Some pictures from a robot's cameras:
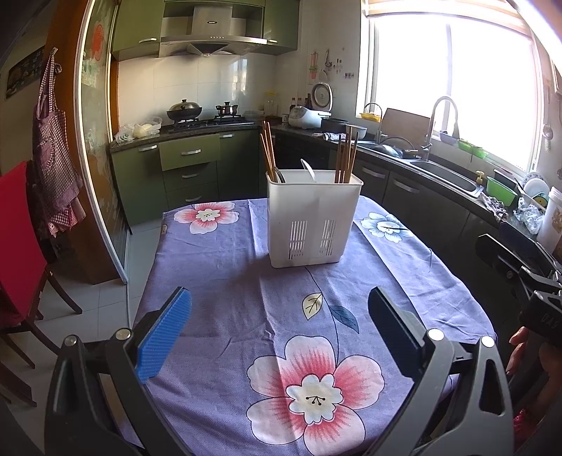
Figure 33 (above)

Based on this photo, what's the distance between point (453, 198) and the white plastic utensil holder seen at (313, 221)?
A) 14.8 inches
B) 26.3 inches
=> B)
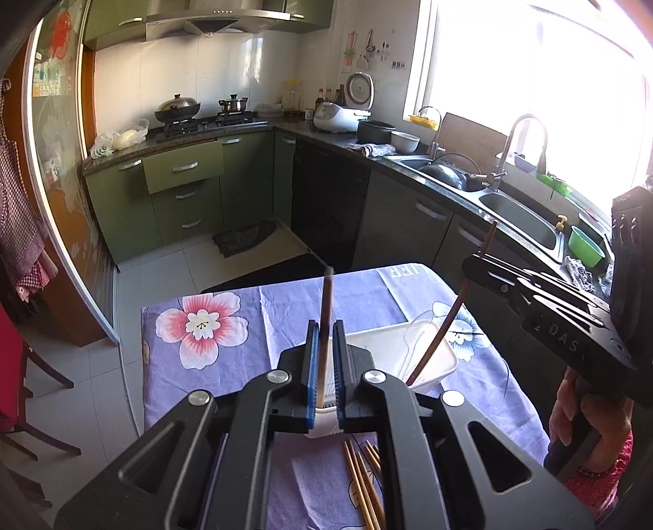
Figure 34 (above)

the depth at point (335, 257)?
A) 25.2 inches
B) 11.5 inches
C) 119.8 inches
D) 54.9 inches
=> D)
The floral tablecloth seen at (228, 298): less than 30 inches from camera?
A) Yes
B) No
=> A)
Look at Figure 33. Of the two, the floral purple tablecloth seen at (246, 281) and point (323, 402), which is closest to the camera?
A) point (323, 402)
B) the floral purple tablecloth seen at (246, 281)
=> A)
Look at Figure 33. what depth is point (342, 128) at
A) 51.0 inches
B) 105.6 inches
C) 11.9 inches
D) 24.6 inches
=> A)
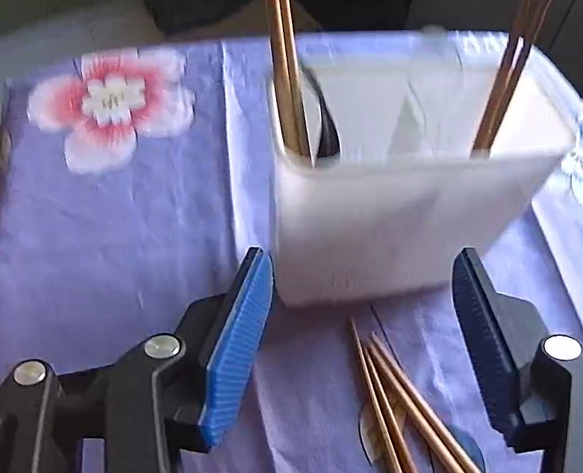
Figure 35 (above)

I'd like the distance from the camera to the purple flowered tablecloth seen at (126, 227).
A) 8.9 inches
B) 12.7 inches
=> B)
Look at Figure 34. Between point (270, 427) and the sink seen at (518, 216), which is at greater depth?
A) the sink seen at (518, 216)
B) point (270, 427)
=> A)
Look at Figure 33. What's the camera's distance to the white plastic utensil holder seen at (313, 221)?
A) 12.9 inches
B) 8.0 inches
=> A)
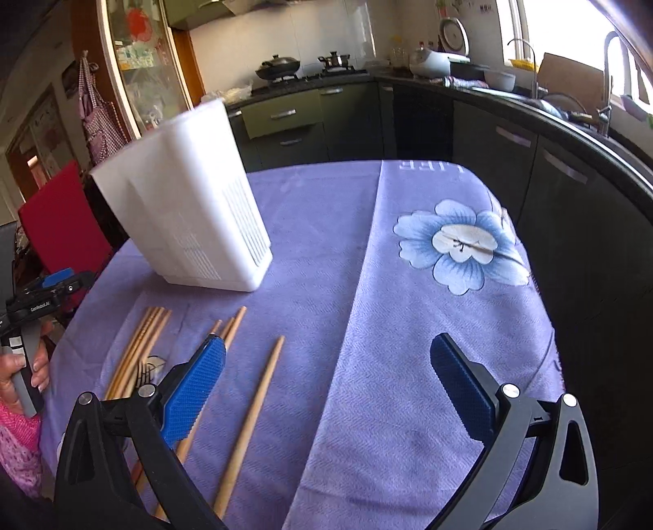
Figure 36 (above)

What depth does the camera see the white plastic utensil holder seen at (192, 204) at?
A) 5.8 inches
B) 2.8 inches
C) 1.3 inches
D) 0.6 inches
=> A)
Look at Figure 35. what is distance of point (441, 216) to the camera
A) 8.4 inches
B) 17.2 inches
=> A)
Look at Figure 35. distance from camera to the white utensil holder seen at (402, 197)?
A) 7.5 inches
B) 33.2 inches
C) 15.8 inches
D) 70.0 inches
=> A)
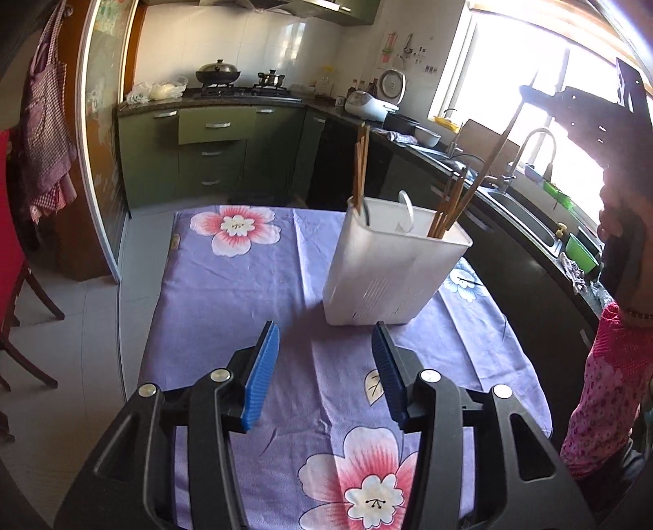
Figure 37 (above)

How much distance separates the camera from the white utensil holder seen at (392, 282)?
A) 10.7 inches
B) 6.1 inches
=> A)
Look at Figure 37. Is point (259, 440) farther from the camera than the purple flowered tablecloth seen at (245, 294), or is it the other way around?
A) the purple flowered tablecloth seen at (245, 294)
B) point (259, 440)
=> A)
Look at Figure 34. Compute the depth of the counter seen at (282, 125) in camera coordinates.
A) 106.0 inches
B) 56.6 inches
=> B)
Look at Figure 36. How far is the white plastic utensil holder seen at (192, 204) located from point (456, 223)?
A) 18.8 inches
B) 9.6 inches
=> B)
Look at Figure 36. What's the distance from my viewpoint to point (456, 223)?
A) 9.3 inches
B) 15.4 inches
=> A)
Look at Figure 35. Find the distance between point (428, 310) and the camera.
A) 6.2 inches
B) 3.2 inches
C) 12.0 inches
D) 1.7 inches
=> C)
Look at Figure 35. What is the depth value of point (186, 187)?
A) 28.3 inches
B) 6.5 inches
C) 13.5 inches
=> C)
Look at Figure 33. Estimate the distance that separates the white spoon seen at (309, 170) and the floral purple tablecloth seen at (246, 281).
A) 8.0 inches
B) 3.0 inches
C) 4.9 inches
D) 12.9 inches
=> A)
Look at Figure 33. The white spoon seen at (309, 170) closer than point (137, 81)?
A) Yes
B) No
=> A)
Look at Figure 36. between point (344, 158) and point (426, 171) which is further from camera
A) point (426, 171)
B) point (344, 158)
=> B)
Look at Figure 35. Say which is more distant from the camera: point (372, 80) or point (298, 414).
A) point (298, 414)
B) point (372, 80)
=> A)
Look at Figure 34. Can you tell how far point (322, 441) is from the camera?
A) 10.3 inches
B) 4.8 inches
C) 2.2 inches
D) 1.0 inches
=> A)
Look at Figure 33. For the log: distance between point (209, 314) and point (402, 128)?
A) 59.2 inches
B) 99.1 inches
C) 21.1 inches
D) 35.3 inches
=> A)
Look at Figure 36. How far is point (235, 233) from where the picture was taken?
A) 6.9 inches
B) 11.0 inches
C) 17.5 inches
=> A)
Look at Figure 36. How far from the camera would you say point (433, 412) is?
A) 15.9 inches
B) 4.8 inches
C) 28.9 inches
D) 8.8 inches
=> B)
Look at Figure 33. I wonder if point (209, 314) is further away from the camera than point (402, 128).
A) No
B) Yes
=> A)
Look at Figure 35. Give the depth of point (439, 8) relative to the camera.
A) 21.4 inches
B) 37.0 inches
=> B)
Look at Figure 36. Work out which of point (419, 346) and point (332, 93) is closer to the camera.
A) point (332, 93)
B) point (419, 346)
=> B)
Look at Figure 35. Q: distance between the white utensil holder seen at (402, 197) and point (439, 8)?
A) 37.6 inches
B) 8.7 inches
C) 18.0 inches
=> A)
